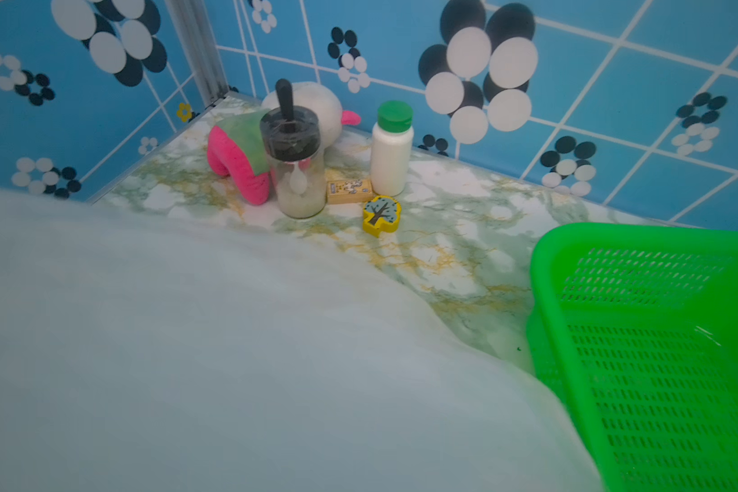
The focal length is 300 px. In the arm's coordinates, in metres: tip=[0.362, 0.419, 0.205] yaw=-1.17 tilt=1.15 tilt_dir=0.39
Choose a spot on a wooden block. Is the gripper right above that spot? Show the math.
Wooden block: at (346, 191)
Where the gripper would land: (348, 476)
Offset right in the picture ≈ -0.009 m
Offset up in the picture ≈ 0.292 m
Picture right, in the arm's axes = (cos(yaw), sin(yaw)) = (cos(-1.17), sin(-1.17)) = (0.390, -0.921)
Picture up, in the arm's axes = (-sin(yaw), cos(yaw)) = (0.921, 0.390)
Move = offset right * picture right + offset up * picture up = -0.009 * (0.390, -0.921) + 0.292 * (0.921, 0.390) = (0.265, 0.122) m
Goal = tip + move = (0.362, 0.419) + (0.265, 0.122) = (0.627, 0.541) m
Length of the move = sqrt(0.265^2 + 0.122^2) = 0.292 m
Lined up (within 0.02 m)? 0.292 >= 0.02, so no
